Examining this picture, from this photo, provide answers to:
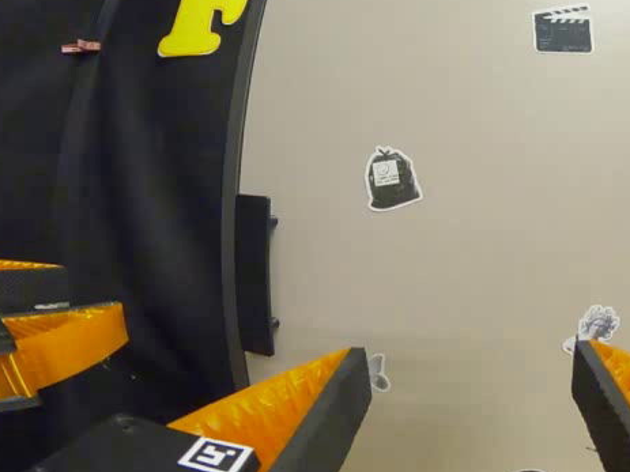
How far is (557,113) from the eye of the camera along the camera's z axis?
247mm

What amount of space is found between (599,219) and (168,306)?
35.75 inches

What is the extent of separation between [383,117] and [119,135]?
0.87 metres

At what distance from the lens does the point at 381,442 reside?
33.8cm

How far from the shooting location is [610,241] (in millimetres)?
240

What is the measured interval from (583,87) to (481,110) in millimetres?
76

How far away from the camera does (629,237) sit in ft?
0.77

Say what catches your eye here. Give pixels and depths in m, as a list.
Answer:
- handle (253, 272): 0.337 m

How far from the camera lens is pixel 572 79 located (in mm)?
238

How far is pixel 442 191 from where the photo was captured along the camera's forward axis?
29.3cm

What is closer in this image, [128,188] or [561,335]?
[561,335]

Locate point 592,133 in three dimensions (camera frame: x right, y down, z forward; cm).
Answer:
(18.2, -7.3, 23.7)

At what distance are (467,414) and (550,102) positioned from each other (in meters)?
0.28

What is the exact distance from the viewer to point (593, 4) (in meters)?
0.22

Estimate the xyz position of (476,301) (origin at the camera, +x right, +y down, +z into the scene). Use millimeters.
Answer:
(110, 55, 290)

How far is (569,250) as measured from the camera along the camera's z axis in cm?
25.5

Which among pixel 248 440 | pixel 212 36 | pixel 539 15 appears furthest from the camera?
pixel 212 36

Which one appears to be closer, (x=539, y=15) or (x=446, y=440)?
(x=539, y=15)
